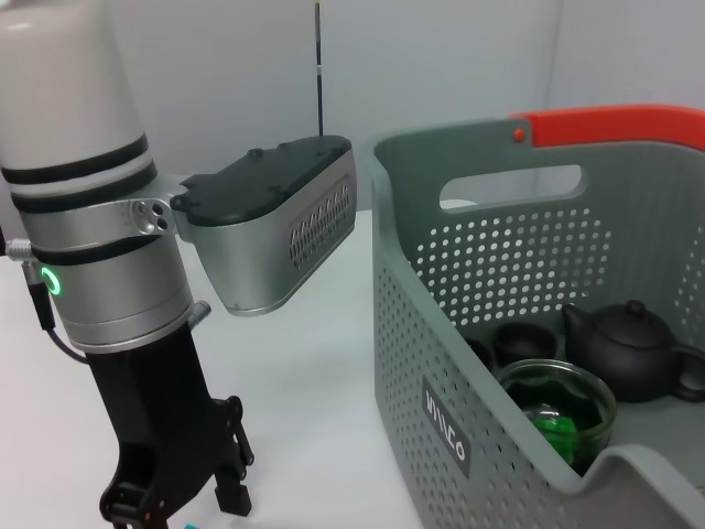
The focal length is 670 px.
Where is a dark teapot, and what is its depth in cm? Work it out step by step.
Location: (628, 346)
Endpoints: (633, 301), (633, 401)
Size in pixels = 401 - 301 = 100 px
Real size ≈ 7.3 cm
Distance = focal length · real size / size in pixels = 670 · 7.3 / 100 = 48.9 cm
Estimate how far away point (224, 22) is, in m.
0.775
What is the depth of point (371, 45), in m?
0.826
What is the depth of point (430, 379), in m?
0.336
